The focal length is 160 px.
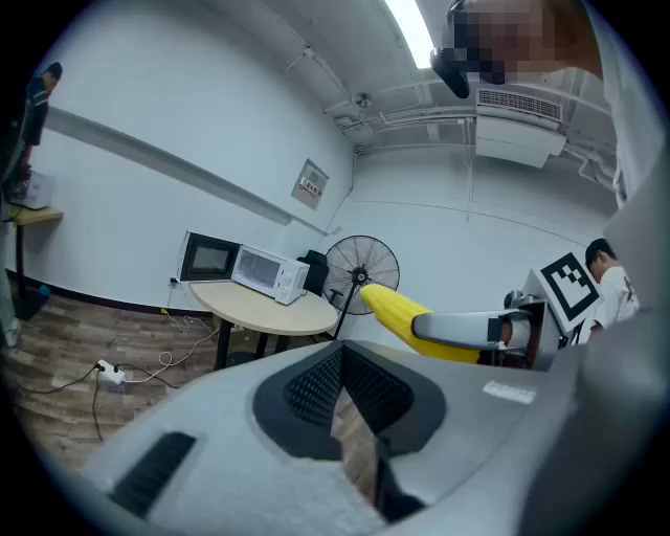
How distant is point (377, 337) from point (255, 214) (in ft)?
6.627

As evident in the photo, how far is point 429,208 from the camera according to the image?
1686mm

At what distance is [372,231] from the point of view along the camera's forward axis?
2.074 m

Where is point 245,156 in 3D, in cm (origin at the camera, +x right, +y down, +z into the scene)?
(-91.8, -108.2, 124.7)

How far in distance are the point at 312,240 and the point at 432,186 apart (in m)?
1.785

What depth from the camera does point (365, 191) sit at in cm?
227.0

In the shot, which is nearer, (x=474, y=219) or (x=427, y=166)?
(x=474, y=219)

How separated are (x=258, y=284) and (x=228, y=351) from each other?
932 mm

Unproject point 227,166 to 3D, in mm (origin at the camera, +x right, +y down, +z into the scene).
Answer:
(-1040, -930, 1164)

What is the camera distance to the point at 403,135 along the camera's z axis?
1.948m

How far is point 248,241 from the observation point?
1.688m

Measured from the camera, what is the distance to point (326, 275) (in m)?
2.337

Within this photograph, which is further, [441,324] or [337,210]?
[337,210]

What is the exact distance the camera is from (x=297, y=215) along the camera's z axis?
1945mm

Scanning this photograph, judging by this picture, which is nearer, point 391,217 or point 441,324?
point 441,324

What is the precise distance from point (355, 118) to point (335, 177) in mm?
912

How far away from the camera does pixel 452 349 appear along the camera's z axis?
0.371 ft
